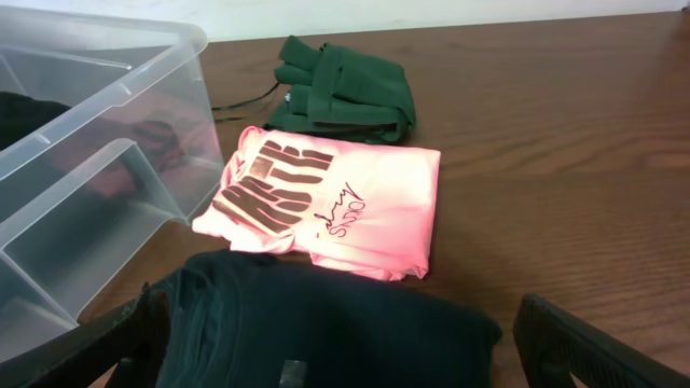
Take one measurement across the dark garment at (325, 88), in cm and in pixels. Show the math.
Real size ≈ 14.2 cm
Edge pixels: (278, 81), (413, 103)
Apparent size = √((413 − 278)² + (103 − 81)²) = 137 px
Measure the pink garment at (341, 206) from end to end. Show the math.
Real size ≈ 16.1 cm
Edge pixels: (219, 191), (432, 218)
Apparent size = √((432 − 219)² + (218 − 191)²) = 215 px
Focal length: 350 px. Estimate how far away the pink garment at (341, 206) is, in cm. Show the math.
Depth = focal length × real size ÷ apparent size = 350 × 16.1 ÷ 215 = 26.2 cm
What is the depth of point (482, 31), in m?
0.533
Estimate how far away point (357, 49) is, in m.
0.519
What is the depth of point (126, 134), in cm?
21.5
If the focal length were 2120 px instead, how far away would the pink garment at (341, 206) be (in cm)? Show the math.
Depth = focal length × real size ÷ apparent size = 2120 × 16.1 ÷ 215 = 158.8 cm
